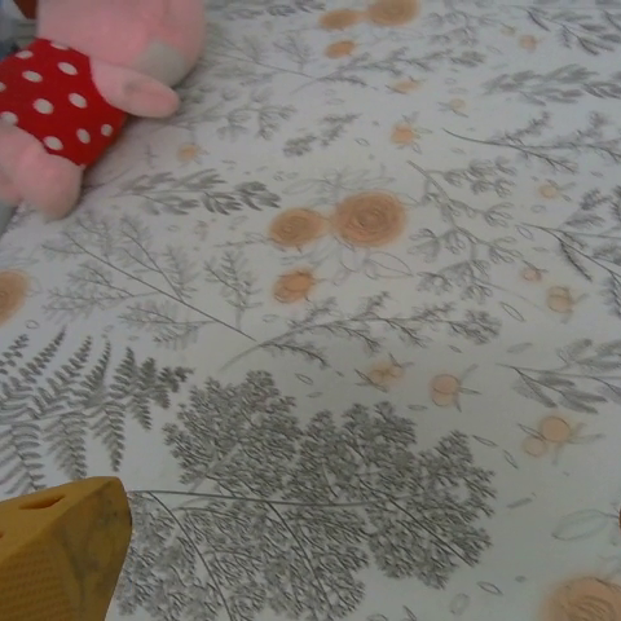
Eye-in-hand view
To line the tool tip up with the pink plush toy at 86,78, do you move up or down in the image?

up

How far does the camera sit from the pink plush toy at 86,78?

30 cm

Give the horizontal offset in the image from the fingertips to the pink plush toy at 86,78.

17 cm to the left

